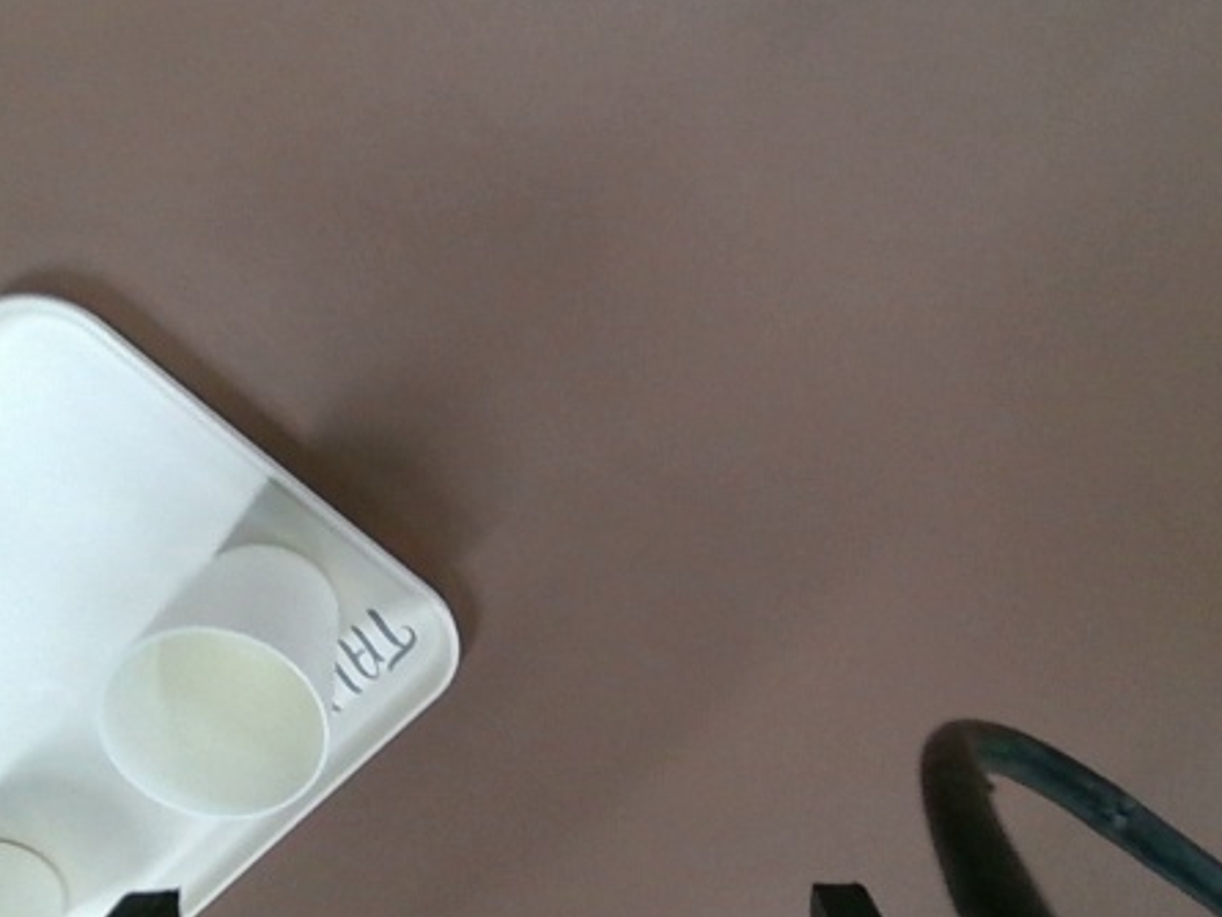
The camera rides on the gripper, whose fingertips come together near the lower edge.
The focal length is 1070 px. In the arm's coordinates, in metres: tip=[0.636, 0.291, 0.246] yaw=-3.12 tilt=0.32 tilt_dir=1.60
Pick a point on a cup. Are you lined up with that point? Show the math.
Cup: at (215, 704)
Spot straight below the gripper: (527, 387)
Gap right in the picture: about -0.112 m
Gap up in the picture: about -0.100 m
Picture right, in the arm's axes = (cos(yaw), sin(yaw)) = (cos(-3.12), sin(-3.12)) = (-1.000, -0.022)
Picture up, in the arm's axes = (-sin(yaw), cos(yaw)) = (0.022, -1.000)
Move = gap right * picture right + gap up * picture up = -0.112 * (-1.000, -0.022) + (-0.100) * (0.022, -1.000) = (0.110, 0.102) m
Goal = tip + move = (0.636, 0.291) + (0.110, 0.102) = (0.746, 0.393) m
Distance to move = sqrt(0.110^2 + 0.102^2) = 0.150 m
Lined up (within 0.02 m)? 0.150 >= 0.02, so no
